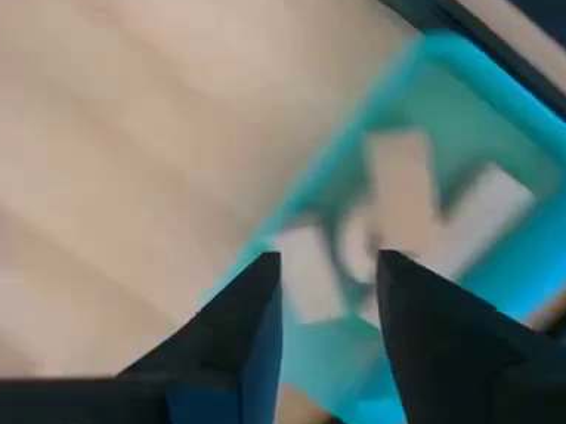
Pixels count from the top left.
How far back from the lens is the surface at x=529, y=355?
Around 0.062 m.
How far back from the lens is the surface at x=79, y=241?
Around 0.317 m.
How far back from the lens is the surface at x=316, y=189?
Around 0.286 m.
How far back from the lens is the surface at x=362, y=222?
Around 0.248 m.
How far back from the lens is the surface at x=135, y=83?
Around 0.275 m.
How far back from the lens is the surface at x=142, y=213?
Around 0.305 m.
